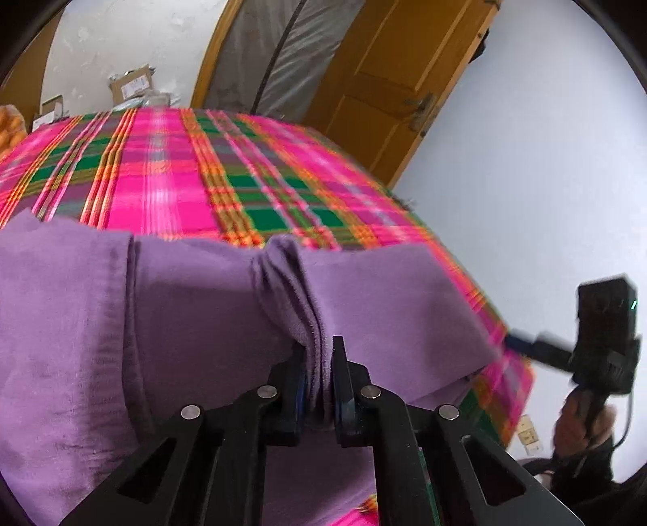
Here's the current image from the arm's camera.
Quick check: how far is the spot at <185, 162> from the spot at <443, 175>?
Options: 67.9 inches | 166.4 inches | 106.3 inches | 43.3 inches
43.3 inches
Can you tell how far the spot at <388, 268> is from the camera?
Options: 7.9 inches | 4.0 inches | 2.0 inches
7.9 inches
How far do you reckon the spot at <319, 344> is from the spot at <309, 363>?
0.4 inches.
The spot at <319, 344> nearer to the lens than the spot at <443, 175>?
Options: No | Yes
Yes
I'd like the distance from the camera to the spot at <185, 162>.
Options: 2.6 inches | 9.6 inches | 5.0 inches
9.6 inches
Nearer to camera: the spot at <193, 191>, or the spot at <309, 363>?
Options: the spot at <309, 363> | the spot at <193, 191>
the spot at <309, 363>
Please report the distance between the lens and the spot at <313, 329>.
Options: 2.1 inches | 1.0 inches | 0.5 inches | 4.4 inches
4.4 inches
